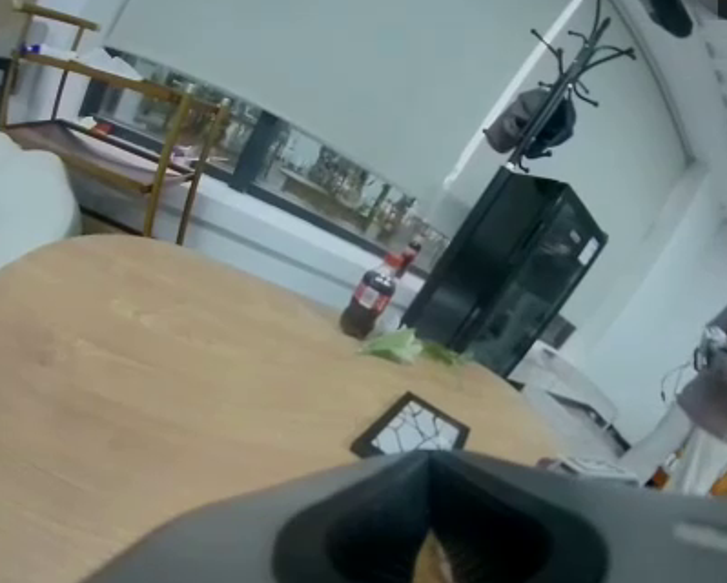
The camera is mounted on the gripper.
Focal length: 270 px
Along the camera's viewing axis, the black cabinet located at (x=505, y=270) is 0.835 meters out.
The camera depth at point (x=305, y=164) is 1.207 meters.
Looking through the camera, point (x=337, y=146) is about 1.110 meters away.
The range from the camera to the cola bottle located at (x=368, y=297) is 0.461 meters.
